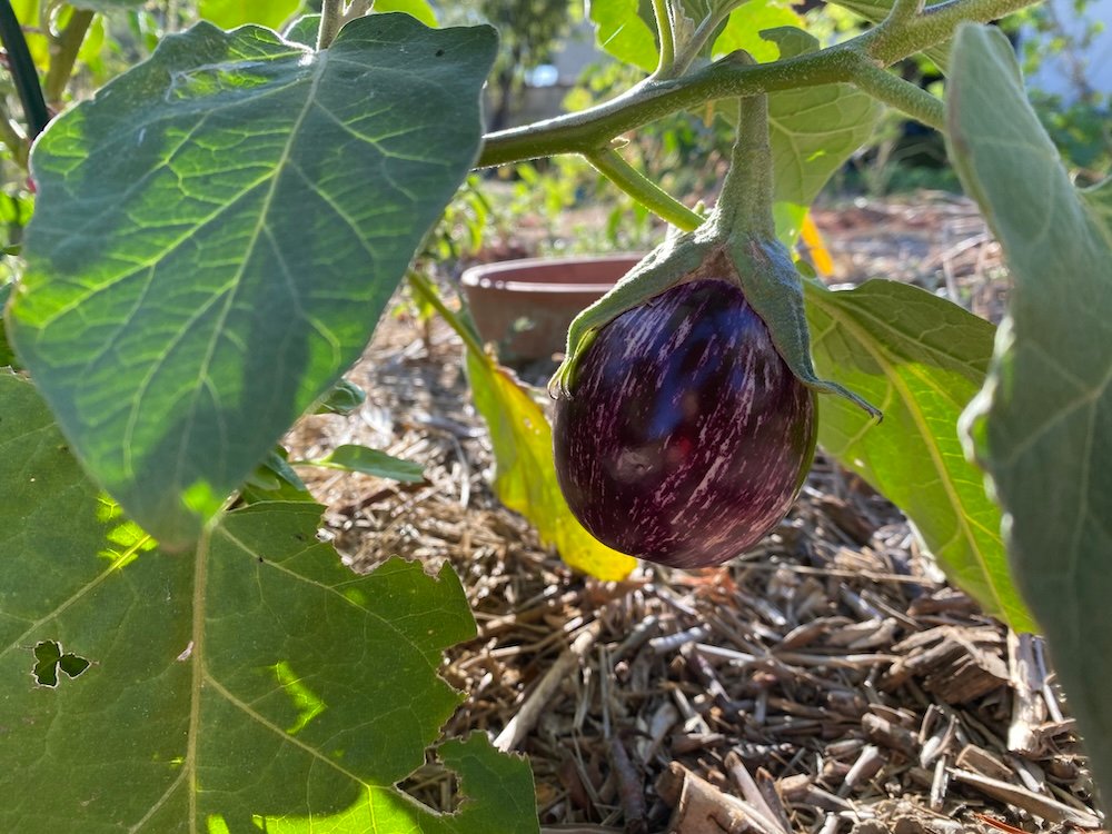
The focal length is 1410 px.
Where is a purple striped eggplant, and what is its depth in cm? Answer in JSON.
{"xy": [684, 428], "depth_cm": 38.5}
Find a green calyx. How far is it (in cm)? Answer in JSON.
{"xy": [722, 259], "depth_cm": 40.3}
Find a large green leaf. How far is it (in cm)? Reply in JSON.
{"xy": [230, 245], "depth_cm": 30.7}
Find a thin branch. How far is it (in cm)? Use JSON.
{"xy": [661, 105], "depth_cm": 40.2}
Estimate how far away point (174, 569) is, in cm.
42.7
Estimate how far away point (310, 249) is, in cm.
30.3
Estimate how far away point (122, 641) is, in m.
0.412
